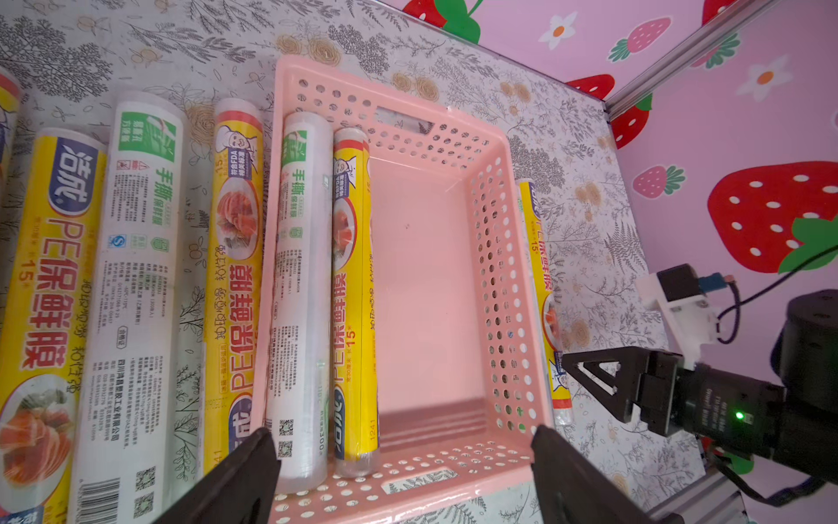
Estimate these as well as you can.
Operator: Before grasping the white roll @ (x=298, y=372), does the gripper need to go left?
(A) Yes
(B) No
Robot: (A) Yes
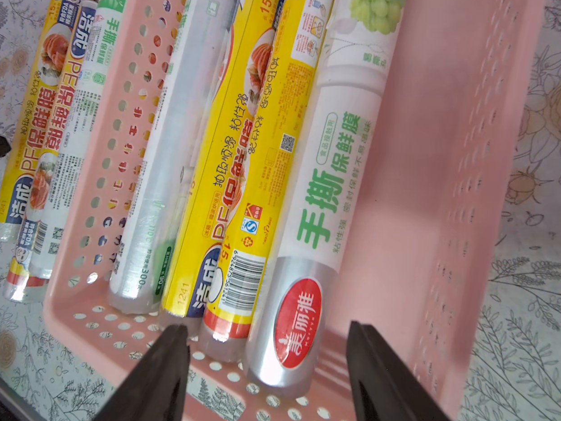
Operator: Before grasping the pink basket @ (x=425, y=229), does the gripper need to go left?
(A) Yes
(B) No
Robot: (B) No
